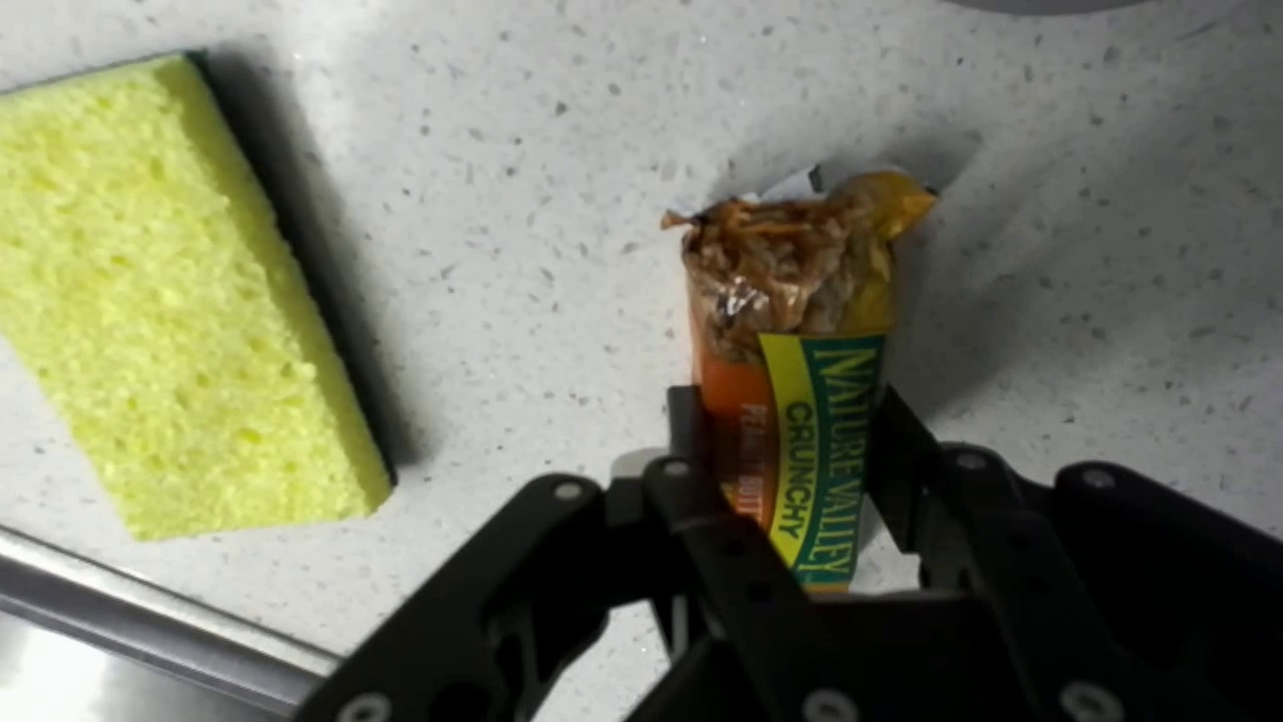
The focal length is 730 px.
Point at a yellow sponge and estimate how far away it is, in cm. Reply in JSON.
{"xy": [179, 311], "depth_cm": 15.9}
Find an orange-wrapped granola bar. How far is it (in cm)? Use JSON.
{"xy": [792, 286], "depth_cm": 13.6}
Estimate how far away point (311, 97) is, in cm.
15.3
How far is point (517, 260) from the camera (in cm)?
16.7
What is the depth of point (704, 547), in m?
0.098
